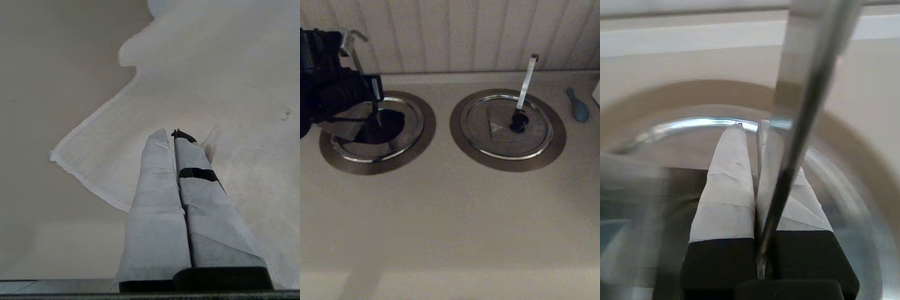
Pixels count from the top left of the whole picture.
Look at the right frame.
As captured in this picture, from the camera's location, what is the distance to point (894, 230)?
24.0 centimetres

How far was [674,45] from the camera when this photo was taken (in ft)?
0.936

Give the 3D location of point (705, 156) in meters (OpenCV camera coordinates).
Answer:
(-0.037, 0.005, 0.247)

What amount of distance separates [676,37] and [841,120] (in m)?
0.169

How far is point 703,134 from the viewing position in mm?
254

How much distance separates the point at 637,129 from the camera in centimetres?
24.4

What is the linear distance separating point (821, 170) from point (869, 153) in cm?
4.7

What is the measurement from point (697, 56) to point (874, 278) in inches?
9.36

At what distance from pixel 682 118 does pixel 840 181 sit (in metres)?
0.137

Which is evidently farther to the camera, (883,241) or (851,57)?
(851,57)

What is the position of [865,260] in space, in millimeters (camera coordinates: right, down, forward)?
(84, 81, 230)

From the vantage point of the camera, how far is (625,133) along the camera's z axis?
9.54 inches

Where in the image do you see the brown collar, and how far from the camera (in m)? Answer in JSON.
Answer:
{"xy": [874, 165], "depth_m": 0.262}

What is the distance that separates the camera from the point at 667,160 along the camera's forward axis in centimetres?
24.2

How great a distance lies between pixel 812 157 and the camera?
25.4 centimetres

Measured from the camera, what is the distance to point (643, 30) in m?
0.269
